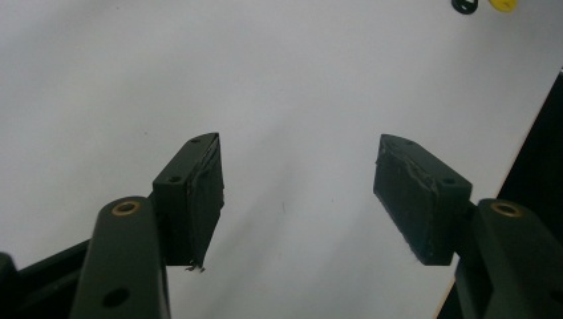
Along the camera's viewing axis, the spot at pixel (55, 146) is 0.162 m out.
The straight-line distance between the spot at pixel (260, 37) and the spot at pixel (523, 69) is 0.204 m.
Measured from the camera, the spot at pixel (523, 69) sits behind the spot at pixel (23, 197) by 0.070 m.
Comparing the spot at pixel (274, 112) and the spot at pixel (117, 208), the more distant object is the spot at pixel (274, 112).
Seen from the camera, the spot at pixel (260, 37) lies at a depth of 0.202 m.
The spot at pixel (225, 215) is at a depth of 0.161 m.
